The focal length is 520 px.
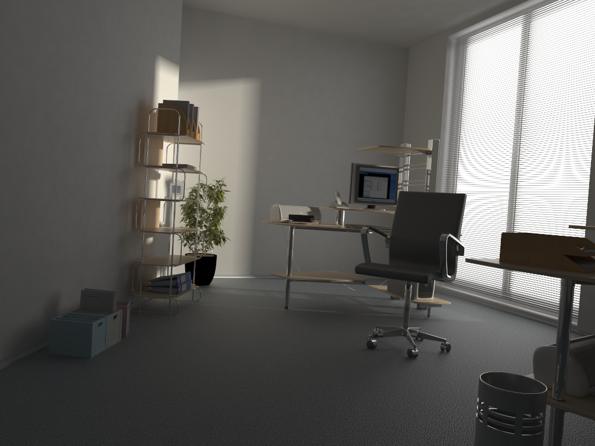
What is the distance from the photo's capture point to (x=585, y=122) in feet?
14.0

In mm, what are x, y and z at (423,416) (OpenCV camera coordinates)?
(563, 861, 2296)

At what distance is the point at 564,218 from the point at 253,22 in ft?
12.8

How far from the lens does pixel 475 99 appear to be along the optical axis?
558 centimetres

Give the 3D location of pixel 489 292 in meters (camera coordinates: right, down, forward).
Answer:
(1.94, 0.71, 5.20)

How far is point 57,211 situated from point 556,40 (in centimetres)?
444

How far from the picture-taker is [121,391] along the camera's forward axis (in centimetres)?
236

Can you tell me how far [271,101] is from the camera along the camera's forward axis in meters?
6.05

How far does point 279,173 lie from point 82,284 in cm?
319

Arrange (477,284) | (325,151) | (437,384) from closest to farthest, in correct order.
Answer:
(437,384)
(477,284)
(325,151)

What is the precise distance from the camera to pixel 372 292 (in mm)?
5541

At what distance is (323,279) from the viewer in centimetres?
437

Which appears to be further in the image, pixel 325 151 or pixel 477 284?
pixel 325 151

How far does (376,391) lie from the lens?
101 inches

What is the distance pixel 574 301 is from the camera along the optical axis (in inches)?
174

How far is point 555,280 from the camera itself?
446cm

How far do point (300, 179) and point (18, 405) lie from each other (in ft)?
14.6

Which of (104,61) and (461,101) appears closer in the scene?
(104,61)

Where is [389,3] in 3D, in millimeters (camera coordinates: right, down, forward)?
(931, -2232, 5242)

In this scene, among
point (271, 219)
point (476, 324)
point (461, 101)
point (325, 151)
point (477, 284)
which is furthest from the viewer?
point (325, 151)

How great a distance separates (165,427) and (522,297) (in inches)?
150

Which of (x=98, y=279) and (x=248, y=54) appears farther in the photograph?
(x=248, y=54)

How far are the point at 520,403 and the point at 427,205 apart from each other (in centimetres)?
215
